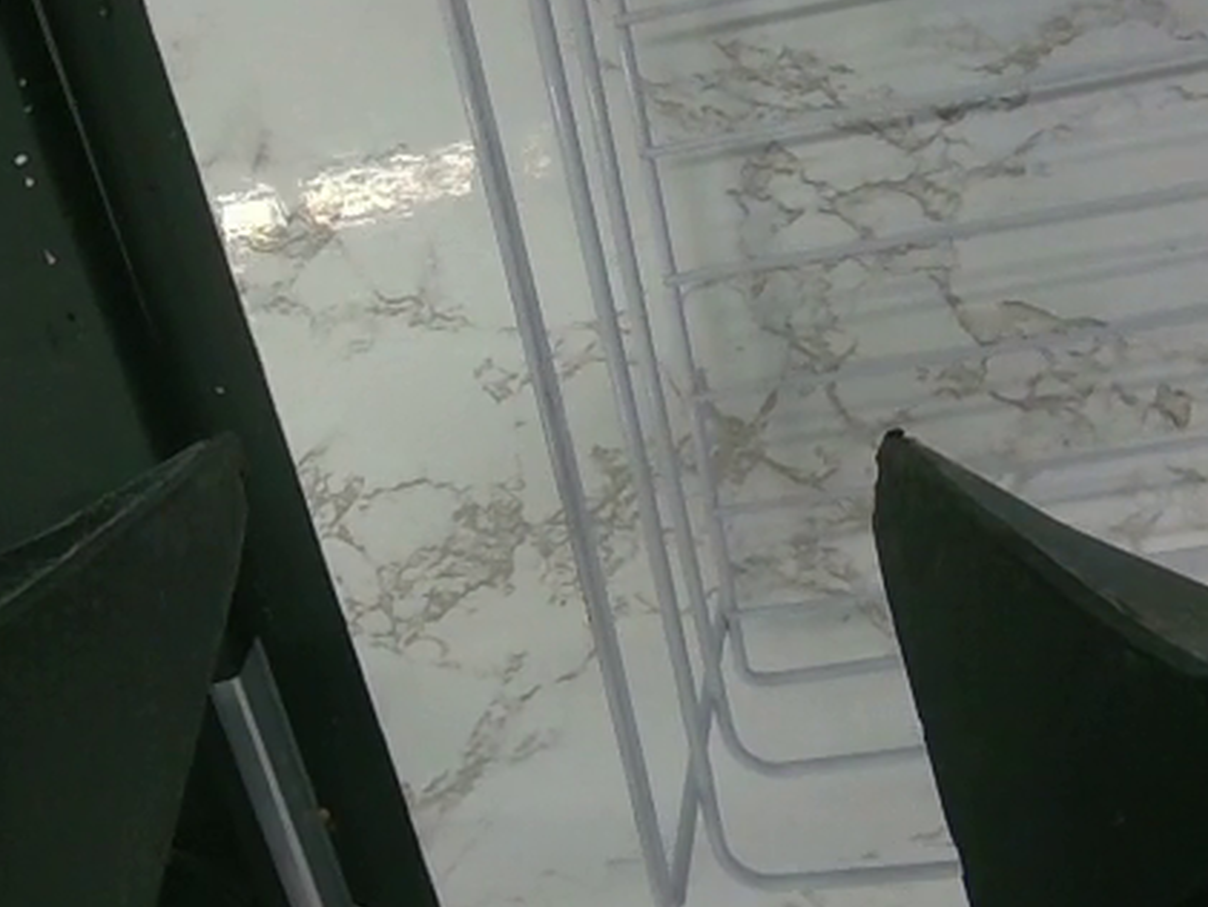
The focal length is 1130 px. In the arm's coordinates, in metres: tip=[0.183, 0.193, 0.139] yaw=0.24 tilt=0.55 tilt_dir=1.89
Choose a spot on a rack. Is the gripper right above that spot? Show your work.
Rack: at (1094, 179)
Spot straight below the gripper: (587, 229)
Offset right in the picture ~ 0.120 m
Offset up in the picture ~ 0.013 m
Picture right, in the arm's axes = (cos(yaw), sin(yaw)) = (cos(0.24), sin(0.24)) = (0.971, 0.238)
Picture up, in the arm's axes = (-sin(yaw), cos(yaw)) = (-0.238, 0.971)
Move = offset right * picture right + offset up * picture up = 0.120 * (0.971, 0.238) + 0.013 * (-0.238, 0.971) = (0.113, 0.041) m
Target = tip + move = (0.183, 0.193) + (0.113, 0.041) = (0.296, 0.234) m
Length of the move = sqrt(0.113**2 + 0.041**2) = 0.120 m
Lined up (within 0.02 m)? 0.120 >= 0.02, so no
